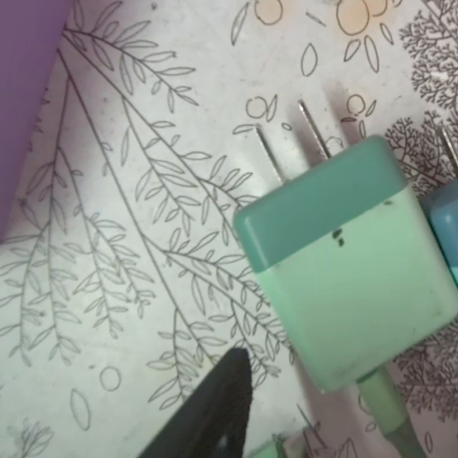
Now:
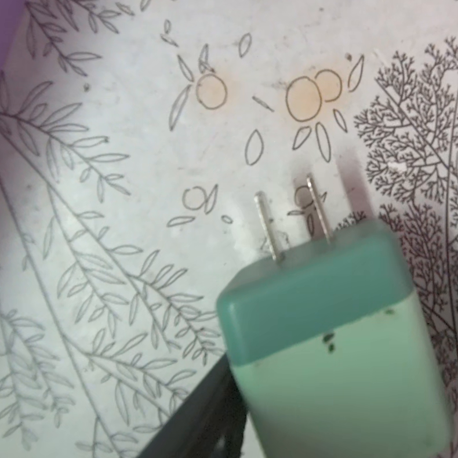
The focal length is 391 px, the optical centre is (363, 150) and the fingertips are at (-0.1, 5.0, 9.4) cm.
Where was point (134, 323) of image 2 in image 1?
[206, 222]
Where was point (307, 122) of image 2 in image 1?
[356, 35]
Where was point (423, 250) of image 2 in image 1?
out of view
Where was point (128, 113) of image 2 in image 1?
[193, 29]
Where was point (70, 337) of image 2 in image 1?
[148, 237]
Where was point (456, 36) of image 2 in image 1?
out of view
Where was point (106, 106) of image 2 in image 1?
[172, 23]
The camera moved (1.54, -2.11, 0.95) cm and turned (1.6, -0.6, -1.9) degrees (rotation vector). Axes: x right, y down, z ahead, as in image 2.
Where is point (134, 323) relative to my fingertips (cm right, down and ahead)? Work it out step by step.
Match in image 1: (206, 222)
Lens distortion: small
Without the rotation = (206, 222) rotated by (-1.6, 0.6, 1.9) degrees = (207, 228)
Disparity in y = 228 - 323 = -95 px
Pixels from centre = 228 - 150 = 78 px
Depth = (focal length * move down - pixels from centre * move ahead) / disparity = (391 * (-2.11) - 78 * 0.95) / (-95) = (-825.01 - 74.1) / (-95) = -899.11 / (-95) = 9.5 cm
Right of the camera: about -5.6 cm
Down from the camera: about 3.9 cm
Offset = (right, down, depth) - fingertips = (-5.6, 3.9, 9.5) - (-0.1, 5.0, 9.4) = (-5.5, -1.1, 0.1) cm
Would the fingertips close on that exact spot? no
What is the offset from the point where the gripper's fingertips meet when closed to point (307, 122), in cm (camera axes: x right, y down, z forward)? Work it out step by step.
Match in image 1: (356, 35)
Lens distortion: small, but non-square pixels can throw off triangulation
Depth by eye: about 10.6 cm
Right of the camera = (x - centre x) * depth / focal length = (307 - 363) * 10.6 / 391 = -1.5 cm
Down from the camera = (y - centre y) * depth / focal length = (122 - 150) * 10.6 / 391 = -0.8 cm
Offset = (right, down, depth) - fingertips = (-1.5, -0.8, 10.6) - (-0.1, 5.0, 9.4) = (-1.4, -5.8, 1.2) cm
Would the fingertips close on that exact spot? no
